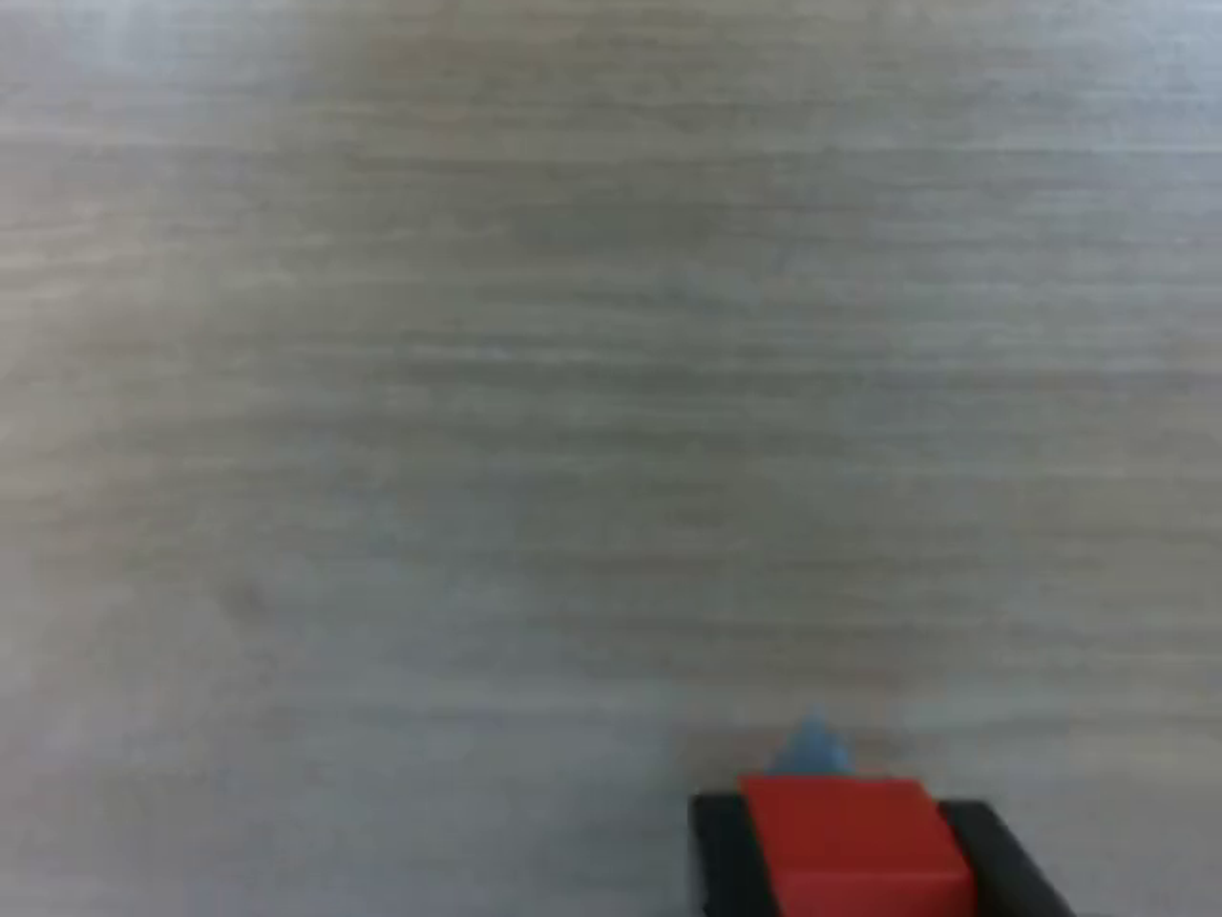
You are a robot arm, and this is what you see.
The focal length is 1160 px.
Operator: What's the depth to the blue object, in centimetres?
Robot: ~17.7 centimetres
